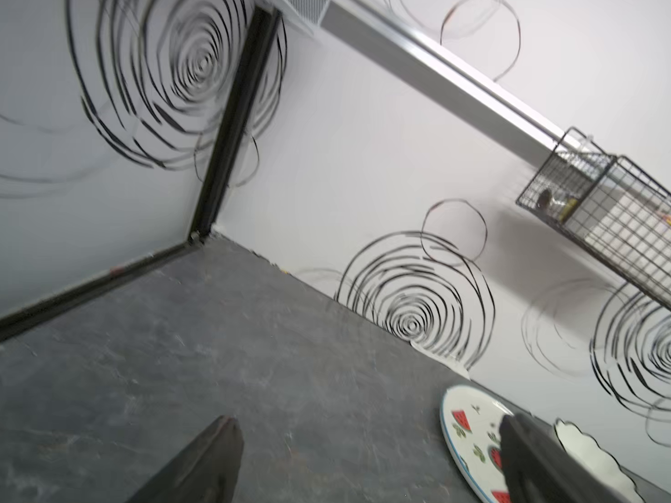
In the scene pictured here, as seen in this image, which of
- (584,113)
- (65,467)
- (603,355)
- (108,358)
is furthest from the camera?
(603,355)

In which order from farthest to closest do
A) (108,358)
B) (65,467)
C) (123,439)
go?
1. (108,358)
2. (123,439)
3. (65,467)

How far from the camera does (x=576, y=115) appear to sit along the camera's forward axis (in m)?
0.438

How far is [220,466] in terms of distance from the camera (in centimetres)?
8.6

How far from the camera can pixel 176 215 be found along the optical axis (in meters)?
0.542

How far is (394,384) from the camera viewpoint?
44.5 cm

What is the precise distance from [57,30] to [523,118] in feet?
1.817

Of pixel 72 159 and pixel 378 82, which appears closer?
pixel 72 159

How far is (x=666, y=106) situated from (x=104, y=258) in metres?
0.831

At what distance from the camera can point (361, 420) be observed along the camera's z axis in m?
0.367

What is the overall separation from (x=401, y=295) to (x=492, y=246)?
0.188 m

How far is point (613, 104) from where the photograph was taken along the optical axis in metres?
0.423

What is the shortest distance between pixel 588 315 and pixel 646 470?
355 mm

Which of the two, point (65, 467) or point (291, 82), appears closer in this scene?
point (65, 467)

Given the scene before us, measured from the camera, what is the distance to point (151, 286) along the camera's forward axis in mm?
409

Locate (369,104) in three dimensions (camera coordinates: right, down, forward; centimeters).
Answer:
(6.1, -23.3, 51.5)

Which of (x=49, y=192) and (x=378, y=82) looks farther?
(x=378, y=82)

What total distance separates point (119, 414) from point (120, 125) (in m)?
0.285

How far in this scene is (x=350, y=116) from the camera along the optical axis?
20.73 inches

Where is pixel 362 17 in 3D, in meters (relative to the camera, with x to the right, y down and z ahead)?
(0.044, -0.337, 0.470)

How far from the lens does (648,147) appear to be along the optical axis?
16.68 inches

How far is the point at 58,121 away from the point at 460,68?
1.628ft

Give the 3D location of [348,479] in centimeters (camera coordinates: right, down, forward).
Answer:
(1.4, 21.2, 30.1)
